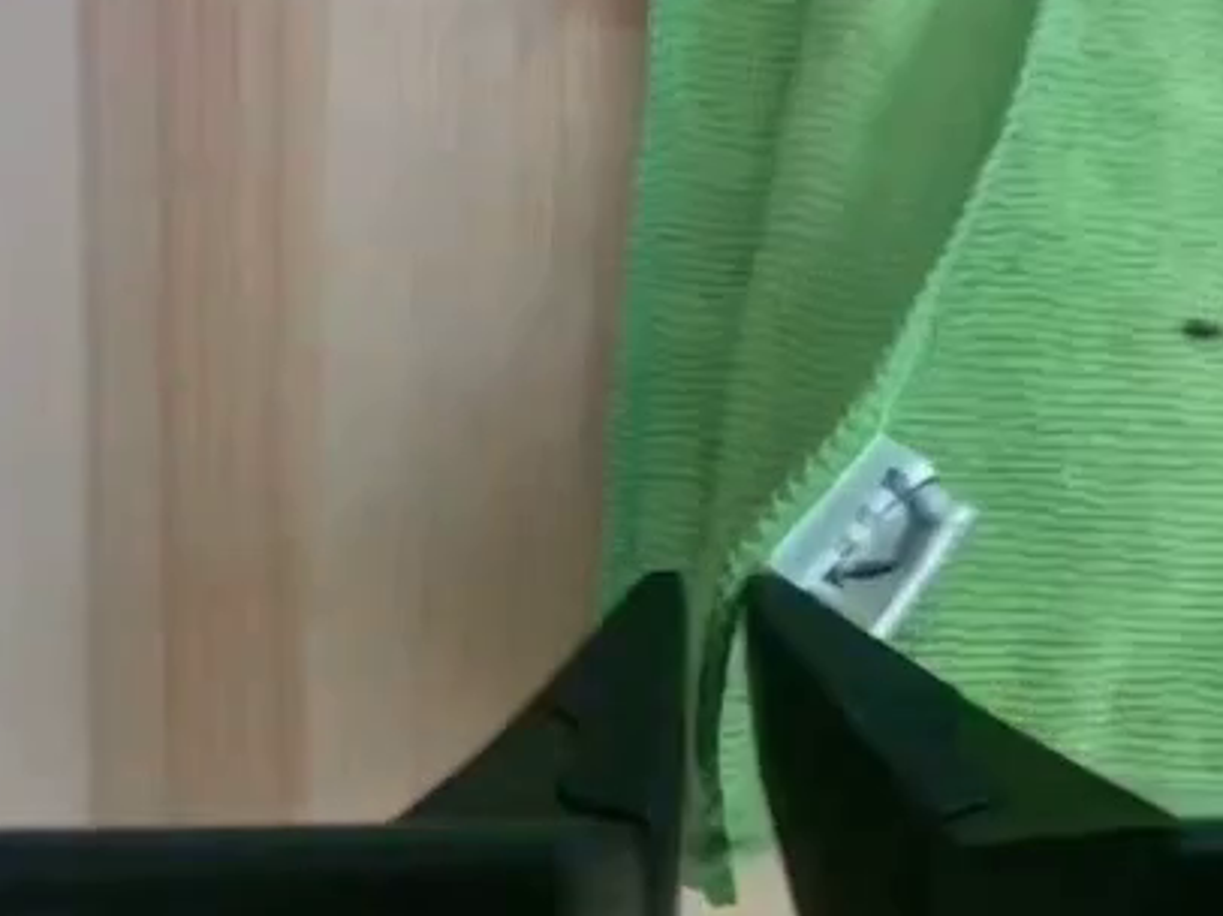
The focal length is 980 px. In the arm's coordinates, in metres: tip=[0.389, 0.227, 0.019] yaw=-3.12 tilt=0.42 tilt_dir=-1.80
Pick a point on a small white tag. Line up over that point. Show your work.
Small white tag: pixel (869, 546)
Going straight down, the gripper lands at: (708, 600)
Gap right in the image ≈ 0.022 m
Gap up in the image ≈ 0.007 m
Image right, in the arm's axes = (cos(yaw), sin(yaw)) = (cos(-3.12), sin(-3.12)) = (-1.000, -0.022)
Image up, in the arm's axes = (-sin(yaw), cos(yaw)) = (0.022, -1.000)
Move = gap right × image right + gap up × image up = 0.022 × (-1.000, -0.022) + 0.007 × (0.022, -1.000) = (-0.022, -0.007) m
New position = tip + move = (0.389, 0.227) + (-0.022, -0.007) = (0.367, 0.220) m
Length of the move = √((-0.022)² + (-0.007)²) = 0.023 m
Already lined up (within 0.02 m)? 0.023 ≥ 0.02, so no
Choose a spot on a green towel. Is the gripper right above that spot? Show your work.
Green towel: pixel (1128, 182)
Going straight down, the gripper lands at: (708, 600)
Gap right in the image ≈ 0.062 m
Gap up in the image ≈ 0.060 m
Image right, in the arm's axes = (cos(yaw), sin(yaw)) = (cos(-3.12), sin(-3.12)) = (-1.000, -0.022)
Image up, in the arm's axes = (-sin(yaw), cos(yaw)) = (0.022, -1.000)
Move = gap right × image right + gap up × image up = 0.062 × (-1.000, -0.022) + 0.060 × (0.022, -1.000) = (-0.061, -0.061) m
New position = tip + move = (0.389, 0.227) + (-0.061, -0.061) = (0.328, 0.166) m
Length of the move = √((-0.061)² + (-0.061)²) = 0.086 m
Lined up (within 0.02 m)? 0.086 ≥ 0.02, so no
